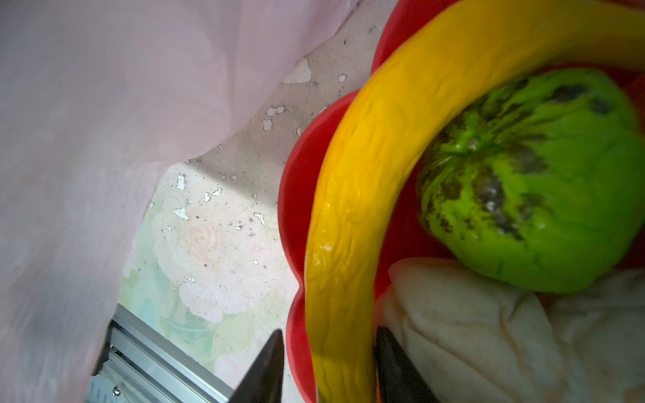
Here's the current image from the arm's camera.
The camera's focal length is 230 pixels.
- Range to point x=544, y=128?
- Looks like 2.4 in.
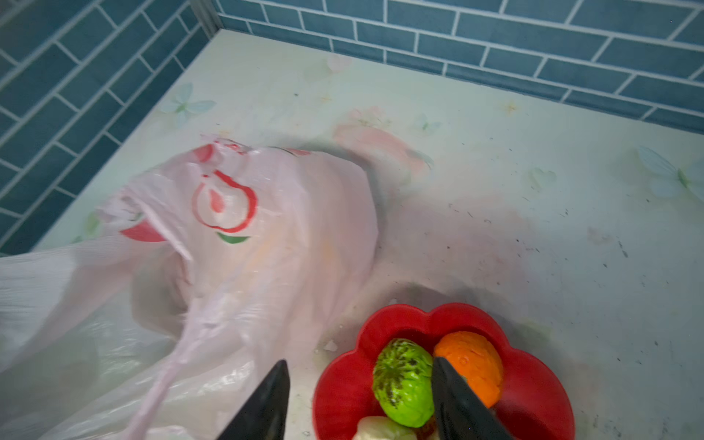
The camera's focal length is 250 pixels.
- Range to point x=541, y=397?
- Looks like 9.7 in.
